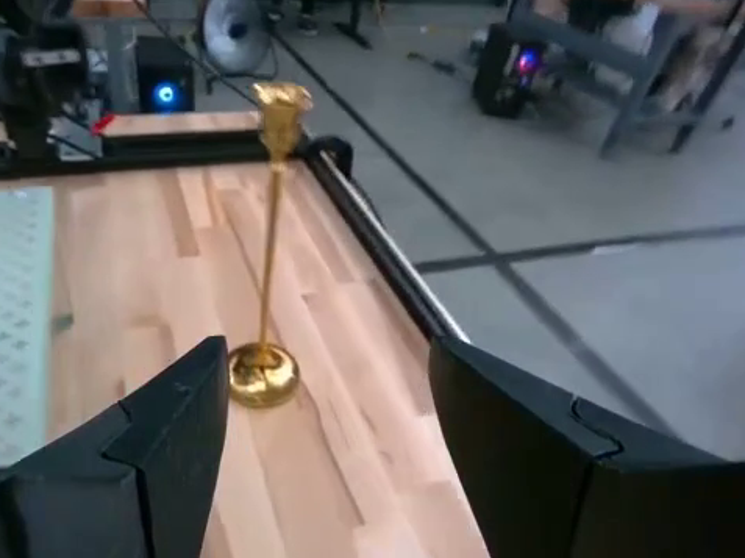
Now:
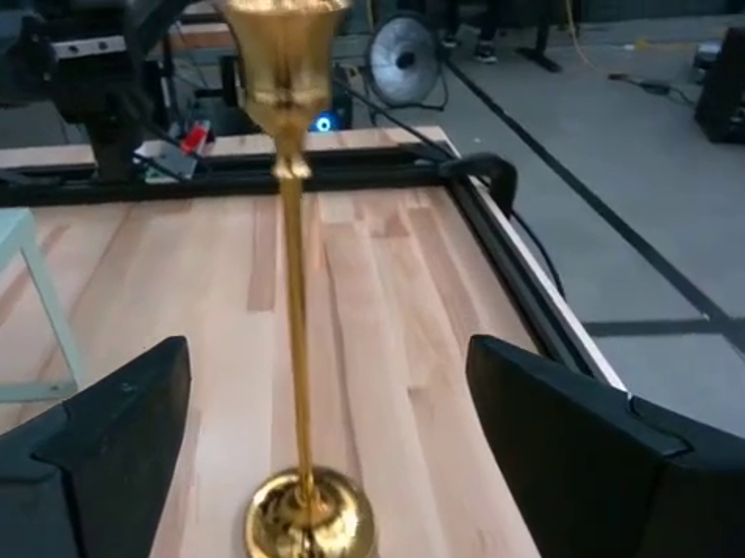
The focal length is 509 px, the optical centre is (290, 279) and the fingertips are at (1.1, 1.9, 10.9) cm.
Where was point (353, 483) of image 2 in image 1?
[283, 348]
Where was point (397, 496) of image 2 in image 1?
[308, 353]
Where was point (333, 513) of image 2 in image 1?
[276, 364]
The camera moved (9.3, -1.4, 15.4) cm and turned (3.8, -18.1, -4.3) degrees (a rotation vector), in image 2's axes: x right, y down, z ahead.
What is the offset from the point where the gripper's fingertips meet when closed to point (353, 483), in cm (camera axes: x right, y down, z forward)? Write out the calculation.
In image 1: (283, 348)
Lens distortion: small
With the camera's turn undone = (283, 348) rotated by (-3.8, 18.1, 4.3) degrees = (442, 393)
Disparity in y = 393 - 483 = -90 px
Pixels from centre = 393 - 279 = 114 px
Depth = (focal length * move down - pixels from centre * move ahead) / disparity = (509 * (-1.4) - 114 * 15.4) / (-90) = (-712.6 - 1755.6) / (-90) = -2468.2 / (-90) = 27.4 cm
Right of the camera = (x - centre x) * depth / focal length = (353 - 290) * 27.4 / 509 = 3.4 cm
Down from the camera = (y - centre y) * depth / focal length = (483 - 279) * 27.4 / 509 = 11.0 cm
From the fingertips = (right, down, depth) - fingertips = (3.4, 11.0, 27.4) - (1.1, 1.9, 10.9) = (2.3, 9.1, 16.5) cm
Would the fingertips close on that exact spot? no
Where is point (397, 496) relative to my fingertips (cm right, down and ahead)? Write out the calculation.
In image 1: (308, 353)
Lens distortion: small
With the camera's turn undone = (308, 353) rotated by (-3.8, 18.1, 4.3) degrees = (470, 402)
Disparity in y = 402 - 496 = -94 px
Pixels from centre = 402 - 279 = 123 px
Depth = (focal length * move down - pixels from centre * move ahead) / disparity = (509 * (-1.4) - 123 * 15.4) / (-94) = (-712.6 - 1894.2) / (-94) = -2606.8 / (-94) = 27.7 cm
Right of the camera = (x - centre x) * depth / focal length = (397 - 290) * 27.7 / 509 = 5.8 cm
Down from the camera = (y - centre y) * depth / focal length = (496 - 279) * 27.7 / 509 = 11.8 cm
From the fingertips = (right, down, depth) - fingertips = (5.8, 11.8, 27.7) - (1.1, 1.9, 10.9) = (4.7, 9.9, 16.8) cm
Would the fingertips close on that exact spot? no
